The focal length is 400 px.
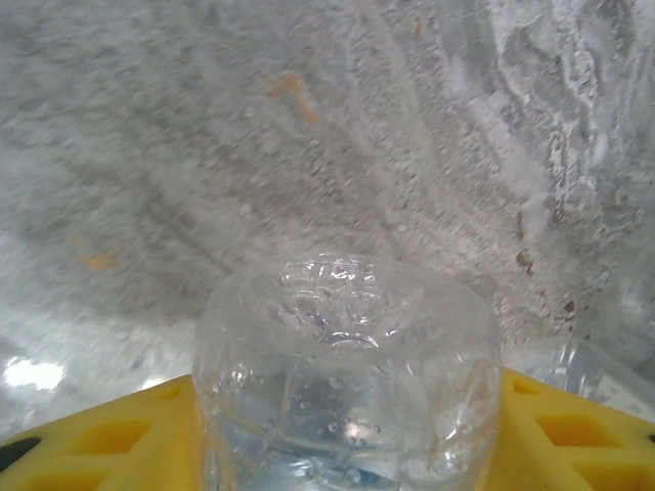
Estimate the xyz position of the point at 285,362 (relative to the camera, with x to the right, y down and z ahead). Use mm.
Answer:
(-8, 21, 71)

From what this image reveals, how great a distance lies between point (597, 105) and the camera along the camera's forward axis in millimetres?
129

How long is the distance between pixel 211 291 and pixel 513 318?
10.7cm

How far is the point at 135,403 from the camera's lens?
0.246ft

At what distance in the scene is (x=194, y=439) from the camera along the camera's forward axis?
0.078 metres

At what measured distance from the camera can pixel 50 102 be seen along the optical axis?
8.5 centimetres

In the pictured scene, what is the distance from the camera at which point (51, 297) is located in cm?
9.6

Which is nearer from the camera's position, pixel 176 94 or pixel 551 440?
pixel 551 440

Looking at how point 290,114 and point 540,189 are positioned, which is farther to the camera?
point 540,189

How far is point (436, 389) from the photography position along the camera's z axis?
0.236 ft

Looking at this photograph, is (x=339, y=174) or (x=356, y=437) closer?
(x=356, y=437)

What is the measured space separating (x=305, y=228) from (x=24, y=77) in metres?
0.070

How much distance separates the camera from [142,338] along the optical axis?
106 millimetres

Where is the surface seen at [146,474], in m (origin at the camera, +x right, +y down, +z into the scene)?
(-0.028, 0.034, 0.060)

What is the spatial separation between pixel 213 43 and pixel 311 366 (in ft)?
0.243

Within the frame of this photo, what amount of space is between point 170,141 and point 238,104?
18mm

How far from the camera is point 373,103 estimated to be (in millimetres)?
106

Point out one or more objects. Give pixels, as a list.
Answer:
- clear plastic bottle [343, 378]
